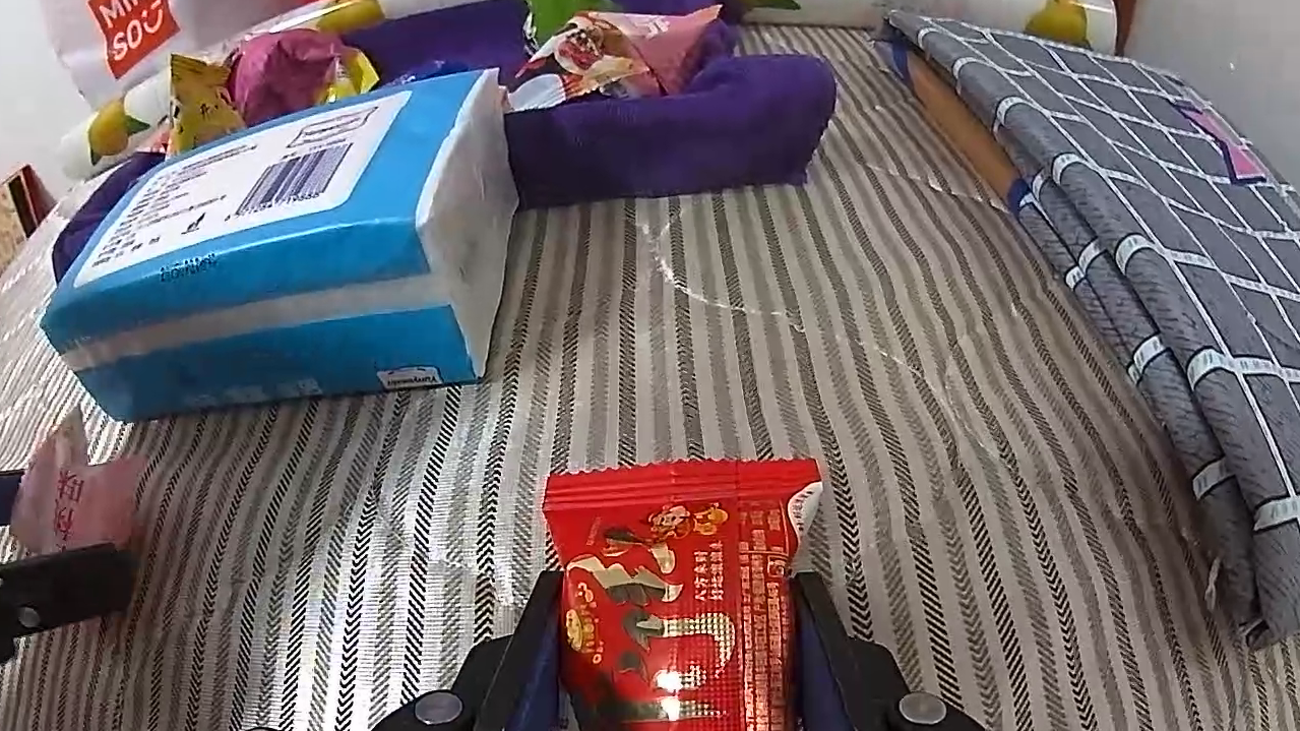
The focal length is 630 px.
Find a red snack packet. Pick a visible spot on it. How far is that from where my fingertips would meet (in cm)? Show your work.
Where the fingertips would meet: at (685, 602), depth ≈ 12.9 cm
Red snack packet: at (676, 557), depth ≈ 10.5 cm
Ahead = object depth - fingertip depth = 10.5 - 12.9 = -2.4 cm
Right of the fingertips ≈ -0.2 cm
Down from the fingertips ≈ -1.5 cm
Straight-line distance = √(ahead² + right² + down²) = √((-2.4)² + (-0.2)² + (-1.5)²) = 2.8 cm
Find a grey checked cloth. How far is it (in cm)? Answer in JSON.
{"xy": [1184, 218], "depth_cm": 16.6}
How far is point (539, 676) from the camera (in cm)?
8.7
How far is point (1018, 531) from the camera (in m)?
0.133
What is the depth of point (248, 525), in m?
0.137
